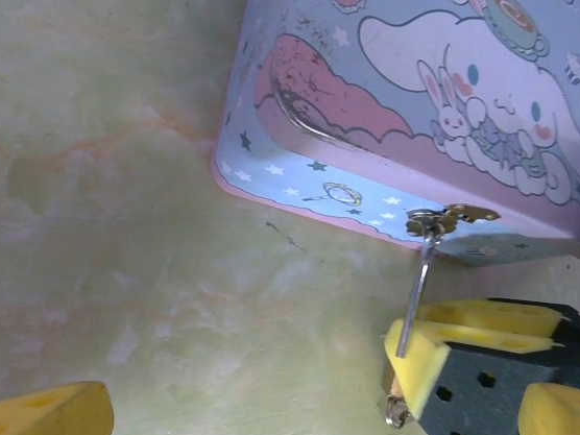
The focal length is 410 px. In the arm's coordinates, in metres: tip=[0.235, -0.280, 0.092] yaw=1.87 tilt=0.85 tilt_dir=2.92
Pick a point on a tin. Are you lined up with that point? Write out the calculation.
Tin: pixel (414, 115)
Going straight down, the gripper lands at: (217, 359)
Gap right in the picture: about 0.035 m
Gap up in the picture: about 0.077 m
Picture right, in the arm's axes = (cos(yaw), sin(yaw)) = (cos(1.87), sin(1.87)) = (-0.295, 0.956)
Picture up, in the arm's axes = (-sin(yaw), cos(yaw)) = (-0.956, -0.295)
Move = gap right * picture right + gap up * picture up = 0.035 * (-0.295, 0.956) + 0.077 * (-0.956, -0.295) = (-0.084, 0.011) m
Goal = tip + move = (0.235, -0.280) + (-0.084, 0.011) = (0.151, -0.269) m
Length of the move = sqrt((-0.084)^2 + 0.011^2) = 0.085 m
Lined up (within 0.02 m)? 0.085 >= 0.02, so no
